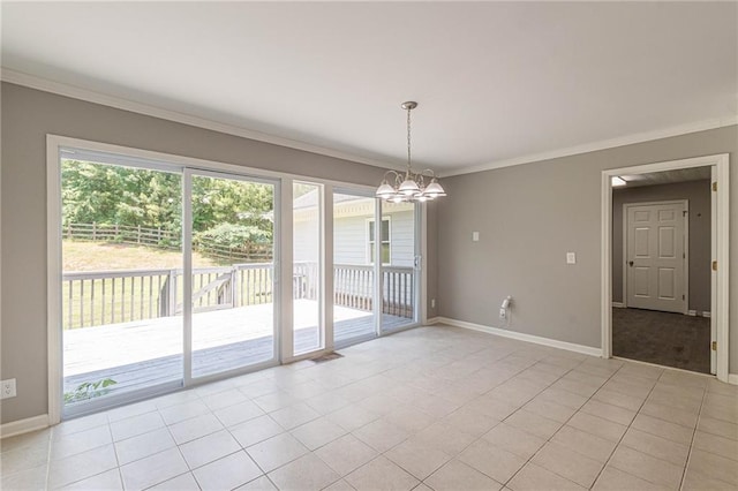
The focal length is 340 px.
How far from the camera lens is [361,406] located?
2867mm

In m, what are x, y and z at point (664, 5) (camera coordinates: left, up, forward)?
(-1.54, 1.25, 1.76)

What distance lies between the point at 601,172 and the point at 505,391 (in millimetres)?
2899

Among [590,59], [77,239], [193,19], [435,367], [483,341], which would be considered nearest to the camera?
[193,19]

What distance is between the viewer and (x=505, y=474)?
2.02 m

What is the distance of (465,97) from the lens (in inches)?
112

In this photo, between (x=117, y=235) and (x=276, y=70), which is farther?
(x=117, y=235)

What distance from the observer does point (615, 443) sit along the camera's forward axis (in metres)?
2.32

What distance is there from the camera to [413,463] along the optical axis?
2113 mm

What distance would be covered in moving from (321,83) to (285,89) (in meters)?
0.32

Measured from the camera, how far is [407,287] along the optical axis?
5859mm

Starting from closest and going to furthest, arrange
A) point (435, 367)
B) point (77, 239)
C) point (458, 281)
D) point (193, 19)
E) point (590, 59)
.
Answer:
point (193, 19) → point (590, 59) → point (77, 239) → point (435, 367) → point (458, 281)

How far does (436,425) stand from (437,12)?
271 centimetres

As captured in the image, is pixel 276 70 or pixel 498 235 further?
pixel 498 235

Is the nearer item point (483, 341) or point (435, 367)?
point (435, 367)

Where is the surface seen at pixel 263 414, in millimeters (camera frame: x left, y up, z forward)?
(854, -1367, 2738)

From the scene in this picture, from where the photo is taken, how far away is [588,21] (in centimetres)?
188

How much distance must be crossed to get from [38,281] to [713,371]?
20.2ft

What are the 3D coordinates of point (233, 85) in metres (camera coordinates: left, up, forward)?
(1.06, 1.25, 2.65)

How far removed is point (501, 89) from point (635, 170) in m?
2.36

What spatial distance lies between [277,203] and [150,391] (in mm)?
2196

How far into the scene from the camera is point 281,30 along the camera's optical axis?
1.97 meters

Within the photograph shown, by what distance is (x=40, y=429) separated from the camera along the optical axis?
252 cm
